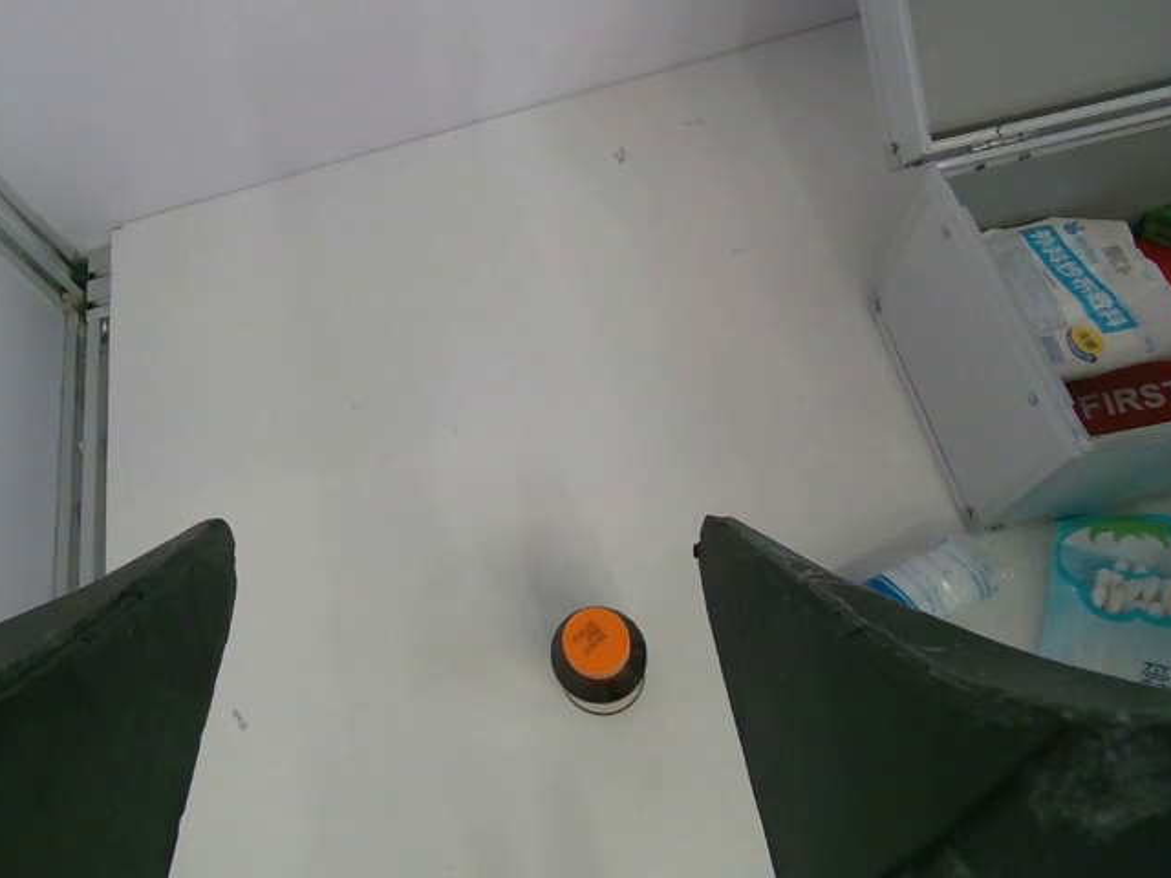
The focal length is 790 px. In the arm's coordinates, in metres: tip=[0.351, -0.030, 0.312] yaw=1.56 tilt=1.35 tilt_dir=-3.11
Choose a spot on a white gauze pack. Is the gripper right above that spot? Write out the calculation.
White gauze pack: pixel (1104, 310)
Spot straight below the gripper: (577, 729)
Error right in the picture ≈ 0.283 m
Error up in the picture ≈ 0.184 m
Picture right, in the arm's axes = (cos(yaw), sin(yaw)) = (cos(1.56), sin(1.56)) = (0.011, 1.000)
Picture up, in the arm's axes = (-sin(yaw), cos(yaw)) = (-1.000, 0.011)
Move = error right × picture right + error up × picture up = 0.283 × (0.011, 1.000) + 0.184 × (-1.000, 0.011) = (-0.181, 0.285) m
Target = tip + move = (0.351, -0.030) + (-0.181, 0.285) = (0.170, 0.255) m
Distance to move = √((-0.181)² + 0.285²) = 0.338 m
Lined up (within 0.02 m)? 0.338 ≥ 0.02, so no
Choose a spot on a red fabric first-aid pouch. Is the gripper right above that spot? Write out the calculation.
Red fabric first-aid pouch: pixel (1148, 394)
Spot straight below the gripper: (577, 729)
Error right in the picture ≈ 0.301 m
Error up in the picture ≈ 0.146 m
Picture right, in the arm's axes = (cos(yaw), sin(yaw)) = (cos(1.56), sin(1.56)) = (0.011, 1.000)
Picture up, in the arm's axes = (-sin(yaw), cos(yaw)) = (-1.000, 0.011)
Move = error right × picture right + error up × picture up = 0.301 × (0.011, 1.000) + 0.146 × (-1.000, 0.011) = (-0.143, 0.303) m
Target = tip + move = (0.351, -0.030) + (-0.143, 0.303) = (0.208, 0.273) m
Distance to move = √((-0.143)² + 0.303²) = 0.335 m
Lined up (within 0.02 m)? 0.335 ≥ 0.02, so no
